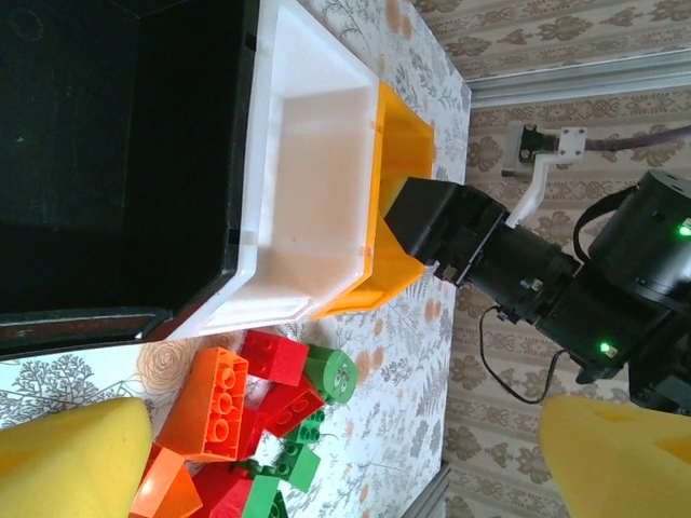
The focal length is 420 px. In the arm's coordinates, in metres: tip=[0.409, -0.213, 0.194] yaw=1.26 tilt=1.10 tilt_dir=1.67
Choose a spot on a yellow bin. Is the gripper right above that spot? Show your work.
Yellow bin: at (404, 142)
Where the gripper would land: (46, 337)
Gap right in the picture ≈ 0.300 m
Gap up in the picture ≈ 0.117 m
Picture right, in the arm's axes = (cos(yaw), sin(yaw)) = (cos(1.26), sin(1.26)) = (0.306, 0.952)
Picture up, in the arm's axes = (-sin(yaw), cos(yaw)) = (-0.952, 0.306)
Move = gap right · picture right + gap up · picture up = 0.300 · (0.306, 0.952) + 0.117 · (-0.952, 0.306) = (-0.020, 0.321) m
Target = tip + move = (0.409, -0.213) + (-0.020, 0.321) = (0.389, 0.108) m
Distance to move = √((-0.020)² + 0.321²) = 0.322 m
Lined up (within 0.02 m)? 0.322 ≥ 0.02, so no
